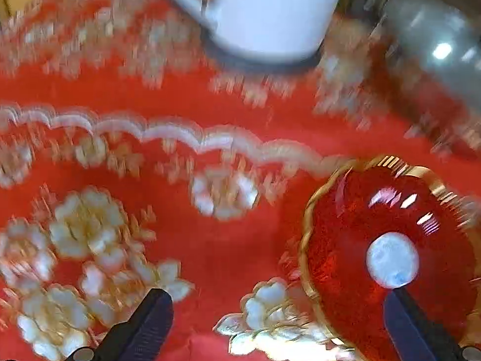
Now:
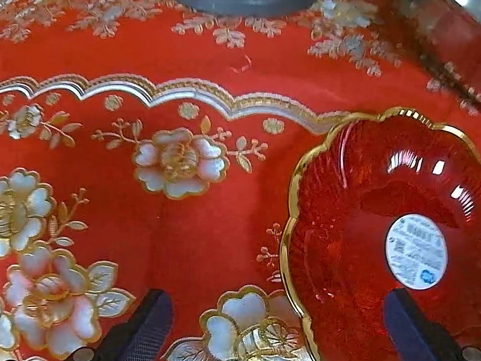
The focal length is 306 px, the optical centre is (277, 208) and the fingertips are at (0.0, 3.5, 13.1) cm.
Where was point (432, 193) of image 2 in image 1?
[405, 219]
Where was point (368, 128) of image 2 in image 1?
[358, 173]
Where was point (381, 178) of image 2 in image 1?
[368, 208]
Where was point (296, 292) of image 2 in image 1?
[312, 284]
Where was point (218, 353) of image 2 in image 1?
[253, 325]
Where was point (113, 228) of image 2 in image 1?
[176, 237]
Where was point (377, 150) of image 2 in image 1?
[365, 189]
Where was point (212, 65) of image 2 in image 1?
[243, 117]
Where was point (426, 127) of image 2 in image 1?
[400, 174]
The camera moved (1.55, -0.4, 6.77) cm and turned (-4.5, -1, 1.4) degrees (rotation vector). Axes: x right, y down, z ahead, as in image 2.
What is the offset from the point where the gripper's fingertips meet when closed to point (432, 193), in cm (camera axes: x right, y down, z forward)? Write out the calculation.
In image 1: (405, 219)
Lens distortion: too large to triangulate
Depth ≈ 16.7 cm
Right of the camera ≈ 9.3 cm
Down from the camera ≈ -0.9 cm
Offset = (right, down, depth) − fingertips = (9.3, -0.9, 16.7) − (0.0, 3.5, 13.1) = (9.3, -4.4, 3.6) cm
Would closing now pinch that exact spot? no
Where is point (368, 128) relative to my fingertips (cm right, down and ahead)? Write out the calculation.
In image 1: (358, 173)
Lens distortion: too large to triangulate
Depth ≈ 15.1 cm
Right of the camera ≈ 4.7 cm
Down from the camera ≈ -4.2 cm
Offset = (right, down, depth) − fingertips = (4.7, -4.2, 15.1) − (0.0, 3.5, 13.1) = (4.7, -7.7, 2.0) cm
Would closing now pinch that exact spot? no
